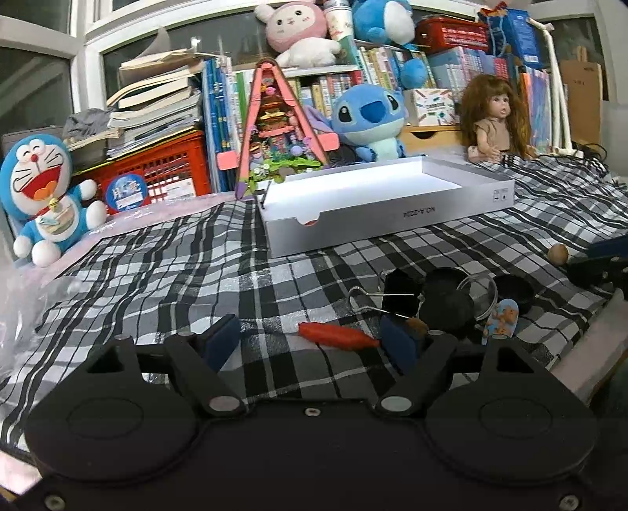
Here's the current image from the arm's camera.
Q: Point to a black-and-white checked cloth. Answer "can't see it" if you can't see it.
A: (196, 275)
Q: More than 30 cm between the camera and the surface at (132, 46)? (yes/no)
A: Yes.
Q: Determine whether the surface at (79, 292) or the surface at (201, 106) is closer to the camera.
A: It looks like the surface at (79, 292) is nearer.
